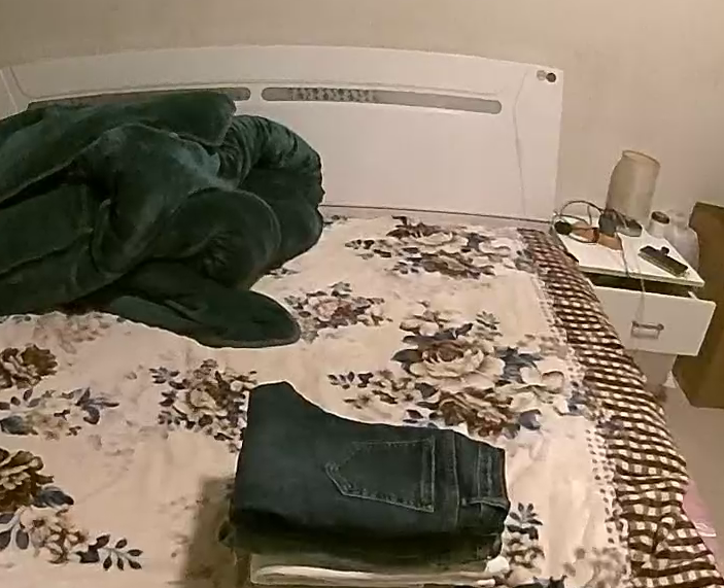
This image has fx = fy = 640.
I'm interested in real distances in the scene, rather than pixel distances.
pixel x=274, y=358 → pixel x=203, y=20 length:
122.8 centimetres
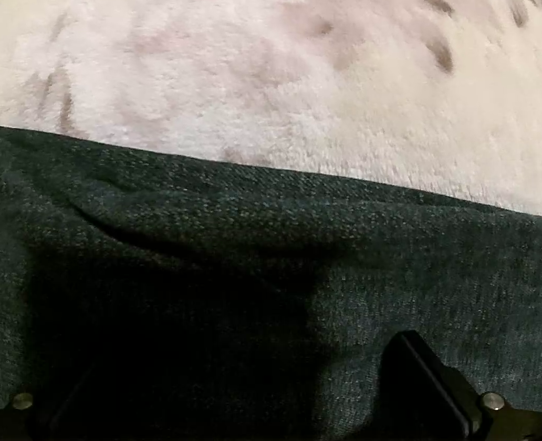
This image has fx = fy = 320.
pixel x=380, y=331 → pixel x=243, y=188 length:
6.5 centimetres
